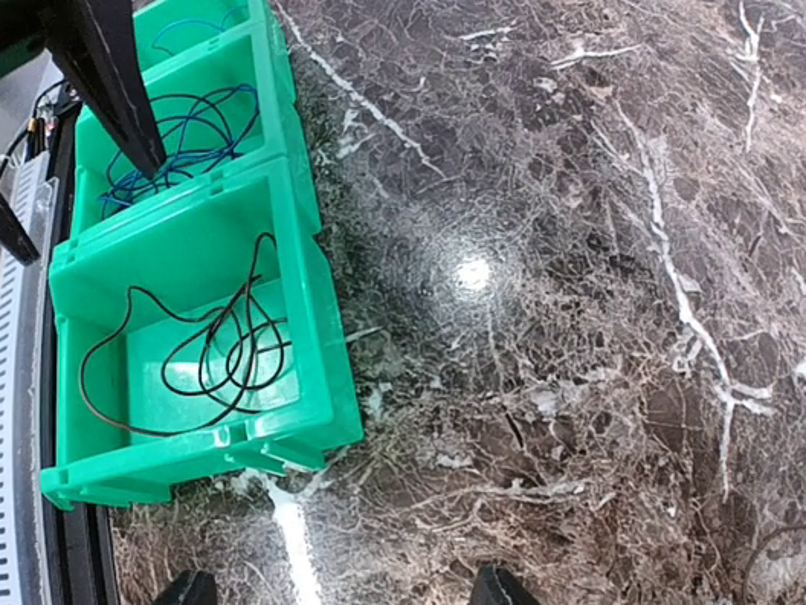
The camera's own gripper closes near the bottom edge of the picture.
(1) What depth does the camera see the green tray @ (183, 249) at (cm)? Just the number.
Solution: 25.0
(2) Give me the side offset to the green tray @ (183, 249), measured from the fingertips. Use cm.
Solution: 7.9 left
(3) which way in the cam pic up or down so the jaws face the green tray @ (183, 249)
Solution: up
